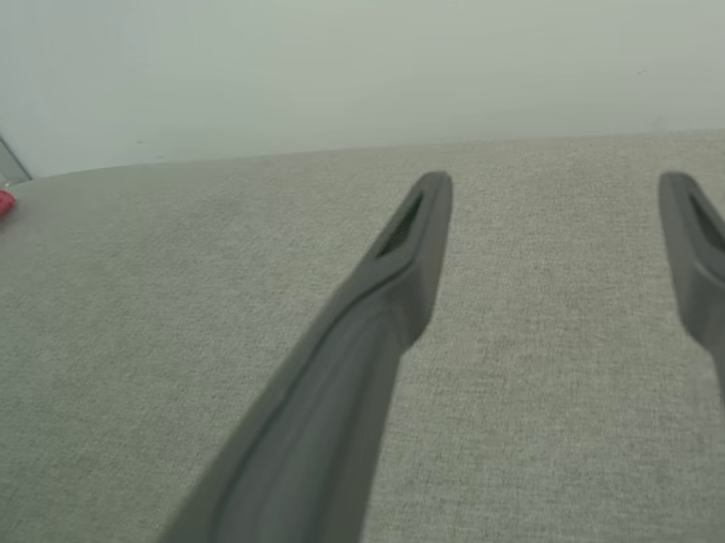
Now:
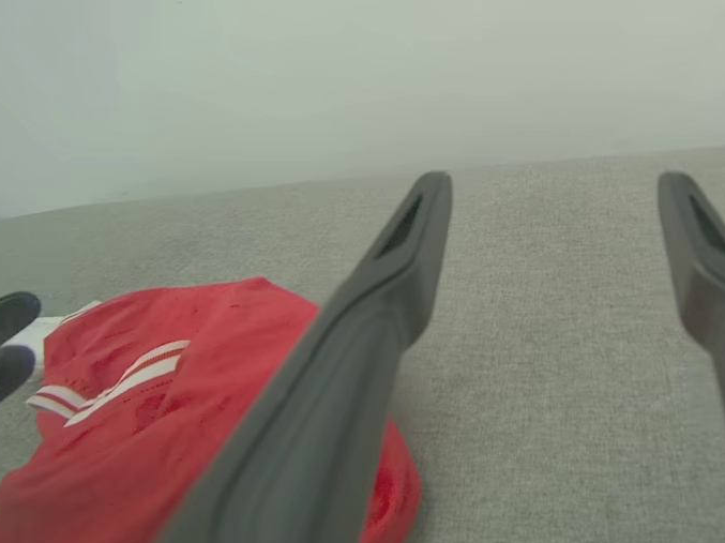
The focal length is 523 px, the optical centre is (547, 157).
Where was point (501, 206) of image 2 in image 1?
[541, 176]
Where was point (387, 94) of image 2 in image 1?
[422, 65]
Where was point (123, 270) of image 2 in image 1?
[167, 226]
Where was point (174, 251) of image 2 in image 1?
[216, 209]
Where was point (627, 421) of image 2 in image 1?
[676, 389]
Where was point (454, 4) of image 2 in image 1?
out of view
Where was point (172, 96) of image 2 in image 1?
[210, 61]
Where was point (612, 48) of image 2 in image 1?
[652, 24]
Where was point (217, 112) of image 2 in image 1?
[254, 78]
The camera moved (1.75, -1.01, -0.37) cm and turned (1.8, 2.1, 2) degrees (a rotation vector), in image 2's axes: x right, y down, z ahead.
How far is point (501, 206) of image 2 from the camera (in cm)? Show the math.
Same point in image 1: (541, 176)
Lens distortion: small
With the camera's turn undone = (541, 176) rotated by (-1.8, -2.1, -2) degrees = (523, 193)
Parallax in x = 523 - 501 = 22 px
Pixels from centre = 523 - 547 = -24 px
Depth = (focal length × move right - pixels from centre × move ahead) / parallax = (523 × 1.75 - (-24) × (-0.37)) / 22 = (915.25 - 8.88) / 22 = 906.37 / 22 = 41.2 cm
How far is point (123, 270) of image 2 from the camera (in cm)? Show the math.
Same point in image 1: (167, 226)
Lens distortion: too large to triangulate
Depth ≈ 39.9 cm
